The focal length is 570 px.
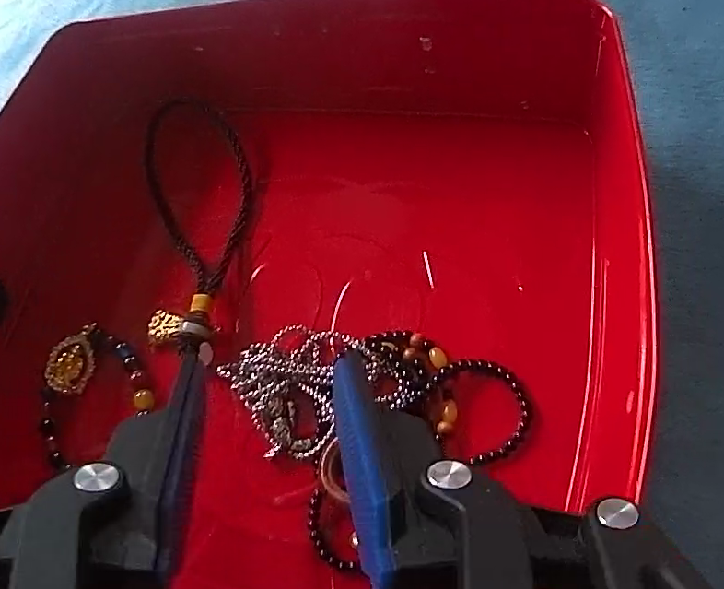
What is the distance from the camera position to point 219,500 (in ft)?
0.609

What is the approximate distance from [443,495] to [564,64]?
17.5cm

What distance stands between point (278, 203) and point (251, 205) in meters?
0.012

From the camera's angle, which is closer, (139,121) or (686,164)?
(686,164)

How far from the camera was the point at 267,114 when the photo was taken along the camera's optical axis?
25.2 centimetres

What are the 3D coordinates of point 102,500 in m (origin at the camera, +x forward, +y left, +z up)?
(0.073, 0.037, -0.032)

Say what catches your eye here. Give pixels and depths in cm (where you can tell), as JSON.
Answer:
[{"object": "gold charm", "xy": [197, 204], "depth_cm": 24.3}, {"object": "black bead bracelet", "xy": [498, 398]}]

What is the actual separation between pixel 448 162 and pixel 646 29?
5.40 inches

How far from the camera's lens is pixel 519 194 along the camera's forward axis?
0.718 feet

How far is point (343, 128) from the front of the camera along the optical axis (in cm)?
24.7

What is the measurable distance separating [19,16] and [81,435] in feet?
1.255

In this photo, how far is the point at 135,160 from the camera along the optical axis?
0.858 feet

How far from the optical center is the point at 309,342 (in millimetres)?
206

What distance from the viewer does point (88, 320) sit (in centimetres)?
22.4

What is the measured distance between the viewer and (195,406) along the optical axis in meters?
0.103

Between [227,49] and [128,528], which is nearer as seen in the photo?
[128,528]

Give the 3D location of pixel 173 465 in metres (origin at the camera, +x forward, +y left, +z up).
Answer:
(0.088, 0.030, -0.029)

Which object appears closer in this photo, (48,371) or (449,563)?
(449,563)
